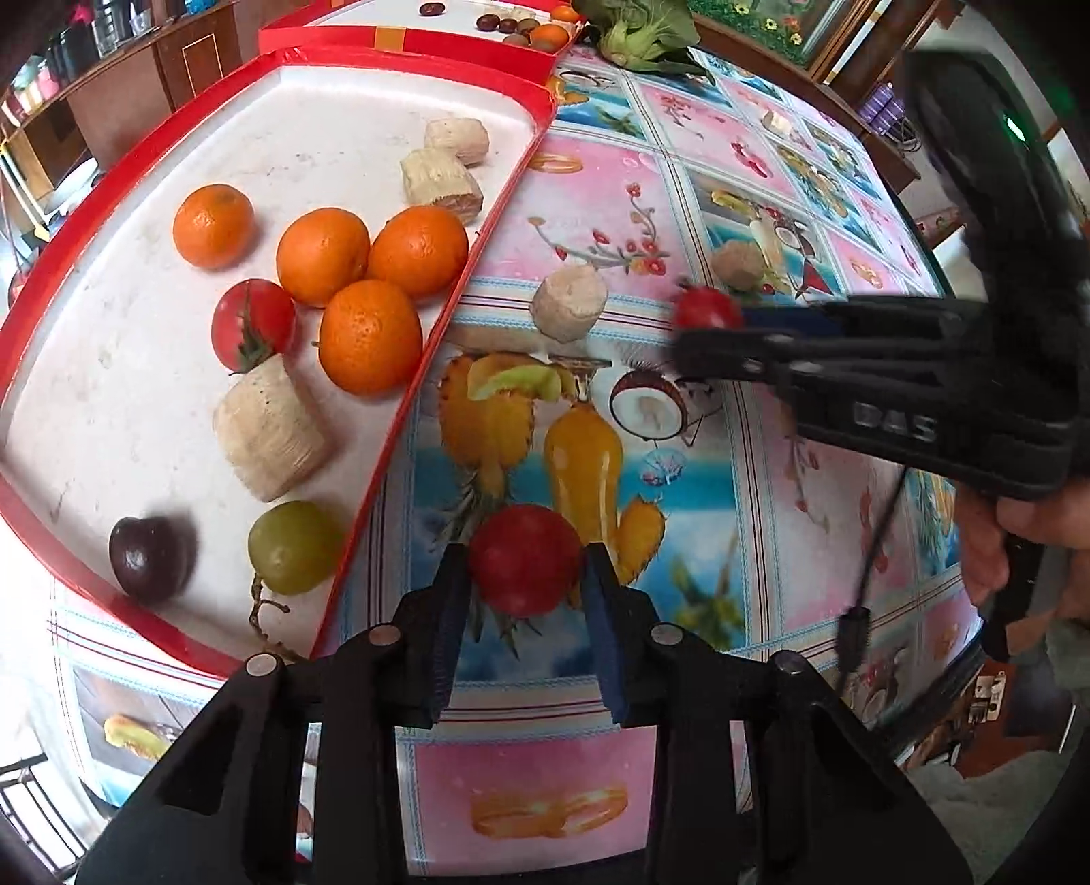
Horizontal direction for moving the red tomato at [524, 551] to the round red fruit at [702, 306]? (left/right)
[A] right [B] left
A
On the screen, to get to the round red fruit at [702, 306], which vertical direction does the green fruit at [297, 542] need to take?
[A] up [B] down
A
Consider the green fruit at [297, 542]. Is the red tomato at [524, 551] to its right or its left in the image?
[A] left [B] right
B
